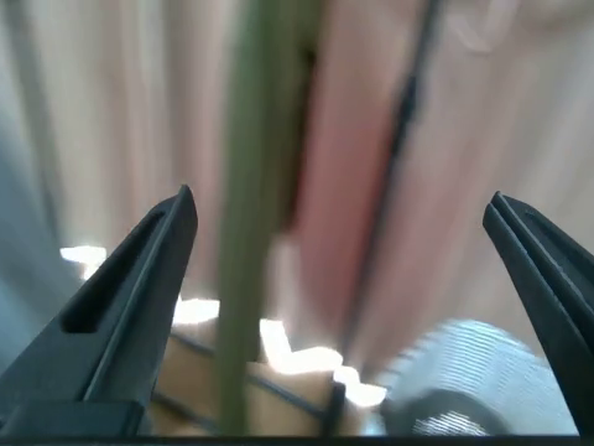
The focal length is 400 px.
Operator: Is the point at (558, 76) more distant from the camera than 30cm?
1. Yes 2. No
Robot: 1.
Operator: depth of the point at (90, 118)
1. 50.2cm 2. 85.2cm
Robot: 2.
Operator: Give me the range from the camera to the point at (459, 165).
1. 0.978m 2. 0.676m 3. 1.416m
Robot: 2.
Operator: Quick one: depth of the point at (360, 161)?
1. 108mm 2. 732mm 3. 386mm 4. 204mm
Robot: 2.
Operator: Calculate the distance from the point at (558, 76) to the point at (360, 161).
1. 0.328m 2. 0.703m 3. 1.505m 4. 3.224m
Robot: 1.
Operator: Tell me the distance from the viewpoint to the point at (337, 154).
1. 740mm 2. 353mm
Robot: 1.
